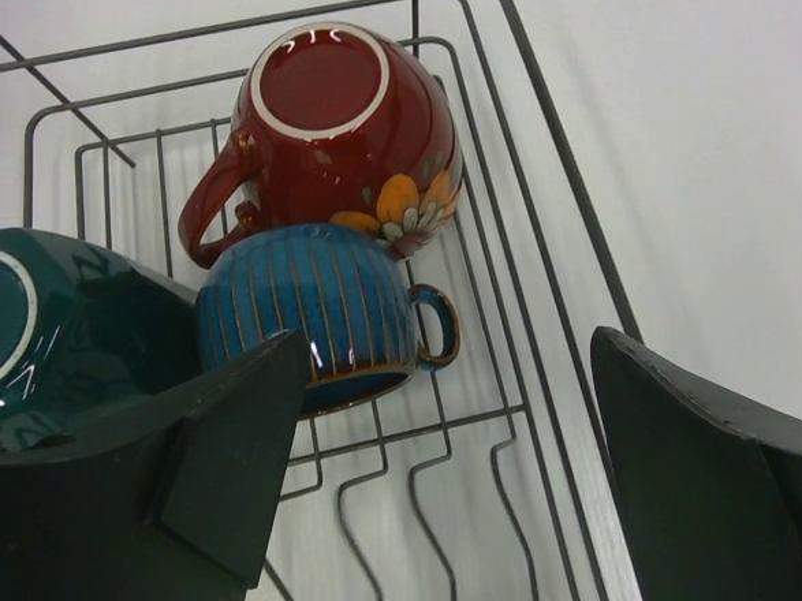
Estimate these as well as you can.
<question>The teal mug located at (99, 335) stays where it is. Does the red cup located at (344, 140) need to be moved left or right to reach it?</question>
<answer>left</answer>
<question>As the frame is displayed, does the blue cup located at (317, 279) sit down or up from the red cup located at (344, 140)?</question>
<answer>down</answer>
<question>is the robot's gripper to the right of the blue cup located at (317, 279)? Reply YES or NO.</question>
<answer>YES</answer>
